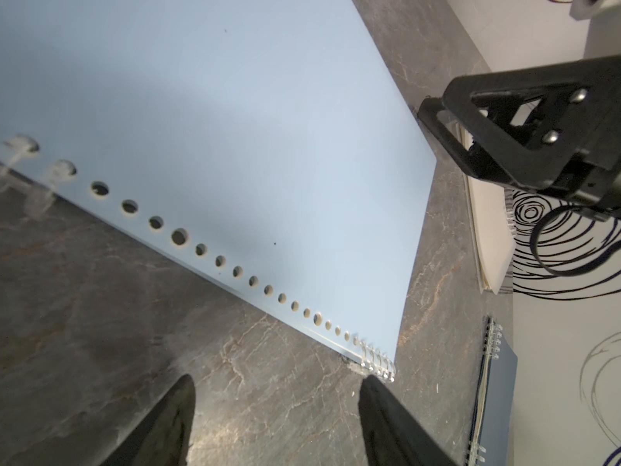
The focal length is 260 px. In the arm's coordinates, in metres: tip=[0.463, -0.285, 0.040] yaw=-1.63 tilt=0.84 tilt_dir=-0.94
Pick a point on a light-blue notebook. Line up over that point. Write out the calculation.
Light-blue notebook: at (231, 141)
Where the gripper would land: (237, 356)
Gap right in the image ≈ -0.004 m
Gap up in the image ≈ 0.090 m
Image right, in the arm's axes = (cos(yaw), sin(yaw)) = (cos(-1.63), sin(-1.63)) = (-0.059, -0.998)
Image up, in the arm's axes = (-sin(yaw), cos(yaw)) = (0.998, -0.059)
Move = gap right · image right + gap up · image up = -0.004 · (-0.059, -0.998) + 0.090 · (0.998, -0.059) = (0.090, -0.001) m
Target = tip + move = (0.463, -0.285) + (0.090, -0.001) = (0.553, -0.286) m
Length of the move = √(0.090² + (-0.001)²) = 0.090 m
Lined up to begin with (within 0.02 m)? 0.090 ≥ 0.02, so no
